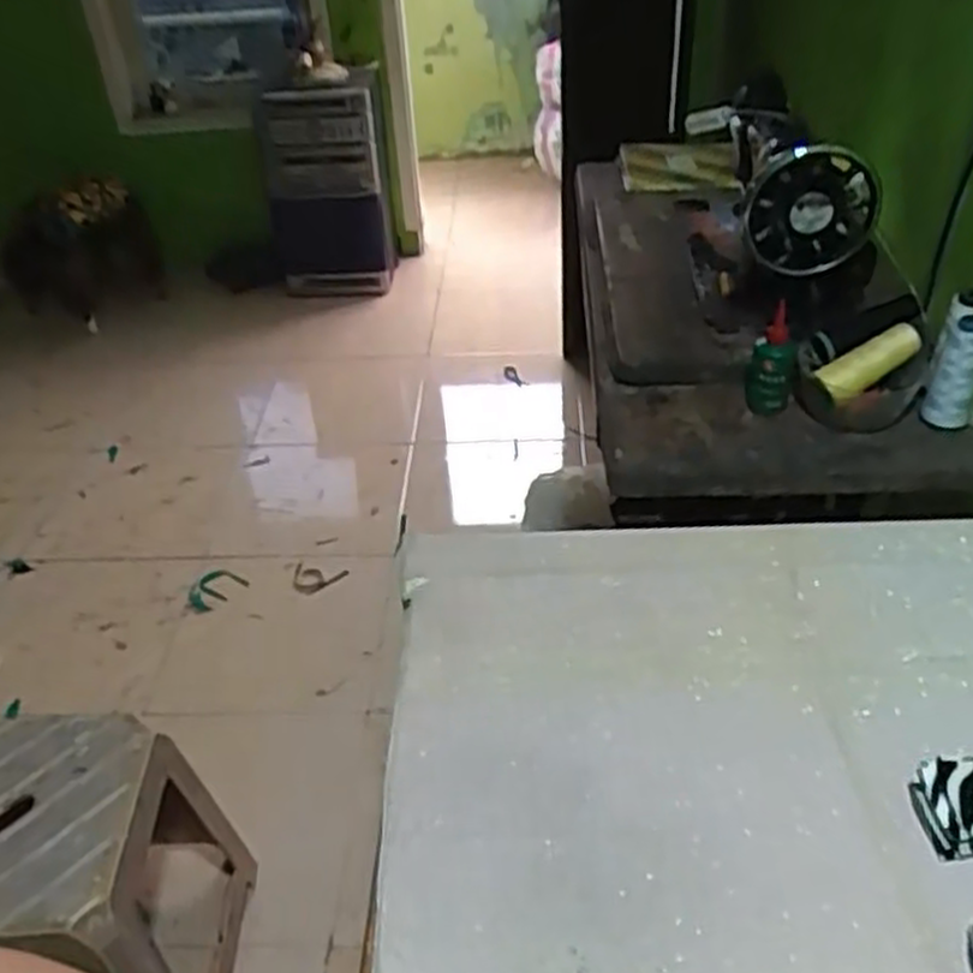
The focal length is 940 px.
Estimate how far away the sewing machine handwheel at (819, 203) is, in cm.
97.2
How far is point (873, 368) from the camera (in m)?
0.919
